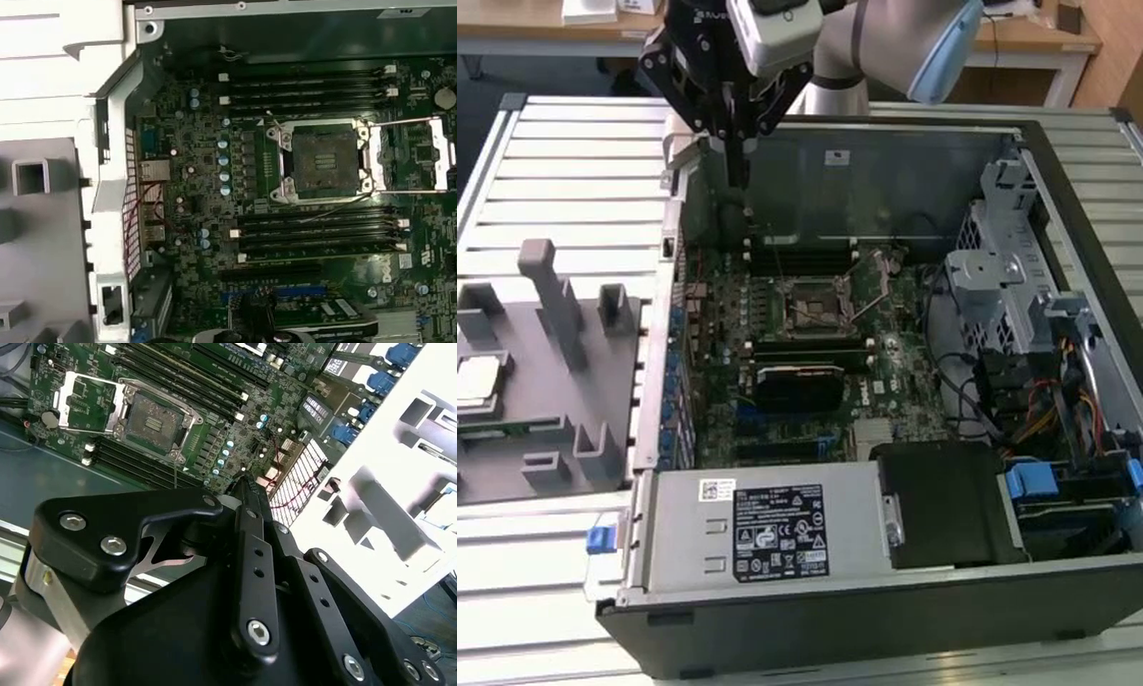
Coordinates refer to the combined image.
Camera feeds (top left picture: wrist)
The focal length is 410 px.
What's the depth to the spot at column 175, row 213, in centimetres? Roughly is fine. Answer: Roughly 36 cm
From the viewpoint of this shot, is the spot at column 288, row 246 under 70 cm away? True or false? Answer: True
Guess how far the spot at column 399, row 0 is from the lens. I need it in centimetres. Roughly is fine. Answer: Roughly 21 cm
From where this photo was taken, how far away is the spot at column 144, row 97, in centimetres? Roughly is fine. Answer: Roughly 26 cm
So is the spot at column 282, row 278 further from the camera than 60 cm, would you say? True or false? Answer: False
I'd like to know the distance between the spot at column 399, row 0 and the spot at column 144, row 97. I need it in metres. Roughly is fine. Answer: Roughly 0.16 m
